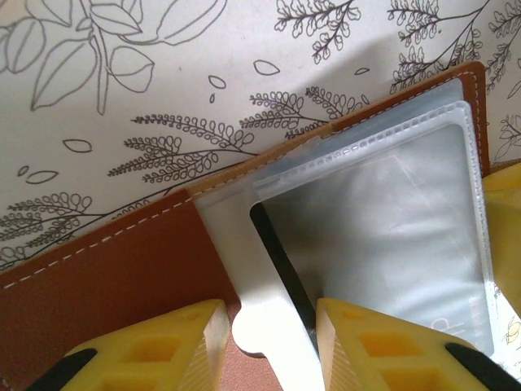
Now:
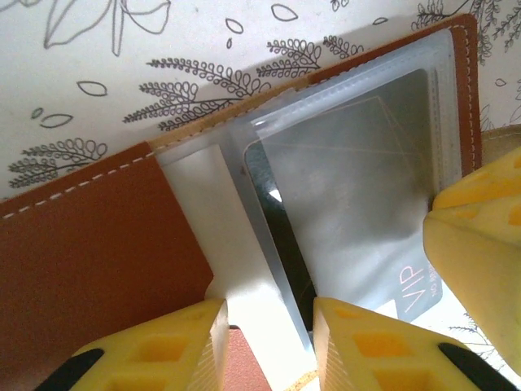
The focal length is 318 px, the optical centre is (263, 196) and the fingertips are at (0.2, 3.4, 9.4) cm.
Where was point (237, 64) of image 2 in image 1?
[220, 117]
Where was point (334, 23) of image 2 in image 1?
[315, 75]
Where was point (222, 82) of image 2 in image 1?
[205, 135]
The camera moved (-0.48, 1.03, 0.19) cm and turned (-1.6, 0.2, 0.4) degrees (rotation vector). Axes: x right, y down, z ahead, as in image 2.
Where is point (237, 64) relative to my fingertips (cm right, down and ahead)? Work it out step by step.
Match in image 1: (220, 117)
Lens distortion: small
With the camera's turn undone = (220, 117) rotated by (1.6, -0.2, -0.4) degrees = (218, 108)
Shift in y = 108 - 64 = 44 px
Pixels from centre = 108 - 196 = -88 px
Depth = (focal length * move down - pixels from centre * move ahead) / shift = (318 * 1.03 - (-88) * 0.19) / 44 = (327.54 - (-16.72)) / 44 = 344.26 / 44 = 7.8 cm
Right of the camera = (x - centre x) * depth / focal length = (237 - 263) * 7.8 / 318 = -0.6 cm
Down from the camera = (y - centre y) * depth / focal length = (64 - 196) * 7.8 / 318 = -3.2 cm
Offset = (right, down, depth) - fingertips = (-0.6, -3.2, 7.8) - (0.2, 3.4, 9.4) = (-0.8, -6.6, -1.6) cm
If I closed now, would that point be between the fingertips? no
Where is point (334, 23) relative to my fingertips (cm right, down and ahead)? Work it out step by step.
Match in image 1: (315, 75)
Lens distortion: small
With the camera's turn undone = (315, 75) rotated by (1.6, -0.2, -0.4) degrees = (314, 64)
Shift in y = 64 - 23 = 41 px
Pixels from centre = 64 - 196 = -132 px
Depth = (focal length * move down - pixels from centre * move ahead) / shift = (318 * 1.03 - (-132) * 0.19) / 41 = (327.54 - (-25.08)) / 41 = 352.62 / 41 = 8.6 cm
Right of the camera = (x - centre x) * depth / focal length = (334 - 263) * 8.6 / 318 = 1.9 cm
Down from the camera = (y - centre y) * depth / focal length = (23 - 196) * 8.6 / 318 = -4.7 cm
Offset = (right, down, depth) - fingertips = (1.9, -4.7, 8.6) - (0.2, 3.4, 9.4) = (1.7, -8.1, -0.8) cm
If I closed now, would that point be between the fingertips? no
